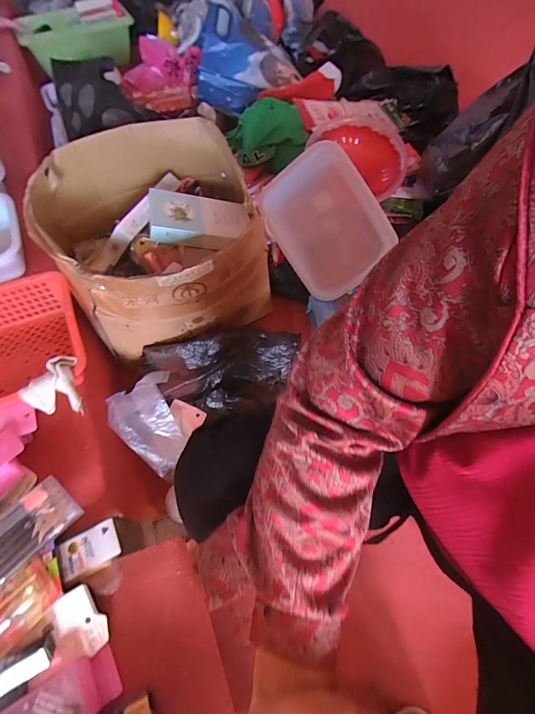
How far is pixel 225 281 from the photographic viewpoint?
62.3 cm

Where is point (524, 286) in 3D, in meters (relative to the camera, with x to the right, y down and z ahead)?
(0.094, -0.026, 0.128)

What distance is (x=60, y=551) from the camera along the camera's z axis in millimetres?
477

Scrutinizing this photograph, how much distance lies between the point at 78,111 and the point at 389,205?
814 millimetres

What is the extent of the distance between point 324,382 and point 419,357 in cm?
6.7

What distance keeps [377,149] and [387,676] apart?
3.527 ft

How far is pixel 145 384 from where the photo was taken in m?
0.690

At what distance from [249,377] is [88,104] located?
2.502ft

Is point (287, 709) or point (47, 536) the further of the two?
point (47, 536)

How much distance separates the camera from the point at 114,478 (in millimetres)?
643

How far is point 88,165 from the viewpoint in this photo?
2.338 feet

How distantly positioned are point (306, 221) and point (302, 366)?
0.653 metres

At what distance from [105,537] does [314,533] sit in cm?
38.4

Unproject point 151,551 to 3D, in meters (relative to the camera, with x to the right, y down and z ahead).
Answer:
(-0.168, 0.280, 0.510)

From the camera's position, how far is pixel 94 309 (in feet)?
2.121

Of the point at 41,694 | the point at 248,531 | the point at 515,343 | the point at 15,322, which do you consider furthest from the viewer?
the point at 15,322

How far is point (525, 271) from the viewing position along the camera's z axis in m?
0.127

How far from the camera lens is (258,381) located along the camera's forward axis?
31.65 inches

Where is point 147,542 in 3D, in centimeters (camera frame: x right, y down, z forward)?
(-22.5, 34.9, 66.5)

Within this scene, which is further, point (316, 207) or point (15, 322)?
point (316, 207)

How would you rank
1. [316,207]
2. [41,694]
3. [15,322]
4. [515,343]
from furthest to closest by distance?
[316,207] > [15,322] > [41,694] > [515,343]

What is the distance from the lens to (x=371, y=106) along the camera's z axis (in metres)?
1.047
